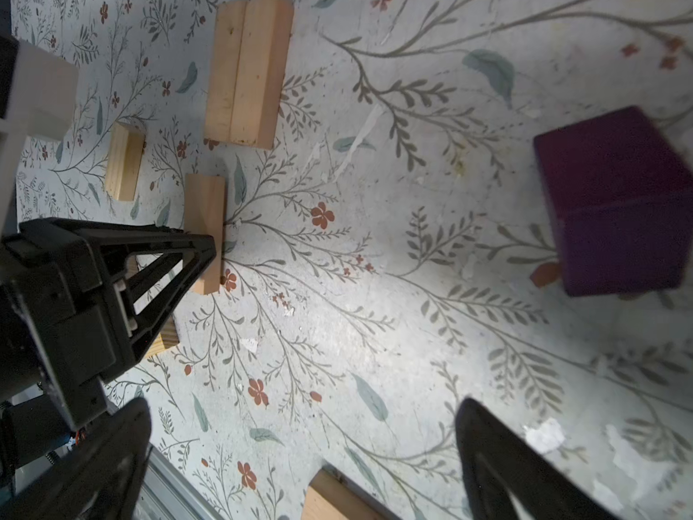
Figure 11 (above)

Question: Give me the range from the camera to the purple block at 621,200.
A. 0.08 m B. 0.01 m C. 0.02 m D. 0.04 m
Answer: A. 0.08 m

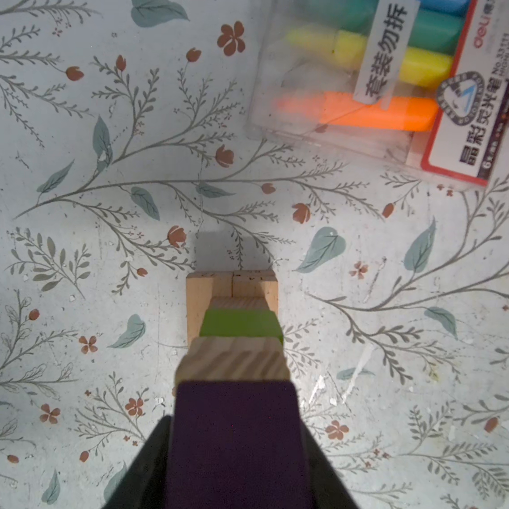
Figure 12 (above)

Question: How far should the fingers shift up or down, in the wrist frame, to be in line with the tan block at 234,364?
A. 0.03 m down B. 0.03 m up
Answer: B. 0.03 m up

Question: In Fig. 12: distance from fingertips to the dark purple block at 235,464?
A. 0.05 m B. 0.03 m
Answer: B. 0.03 m

